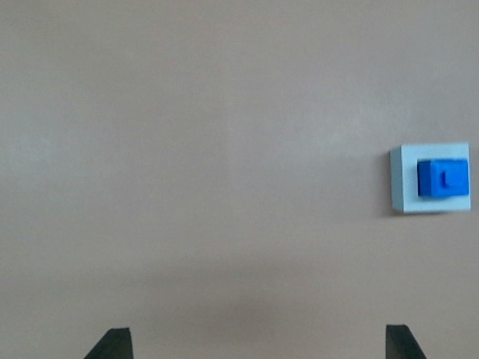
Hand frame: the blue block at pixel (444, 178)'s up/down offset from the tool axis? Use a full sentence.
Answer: Relative to where the jaws point in the wrist view, the blue block at pixel (444, 178) is 0.004 m up.
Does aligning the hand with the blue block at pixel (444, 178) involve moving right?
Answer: Yes.
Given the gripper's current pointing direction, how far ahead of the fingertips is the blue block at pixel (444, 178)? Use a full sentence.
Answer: The gripper's remaining advance to be level with the blue block at pixel (444, 178) is 0.365 m.
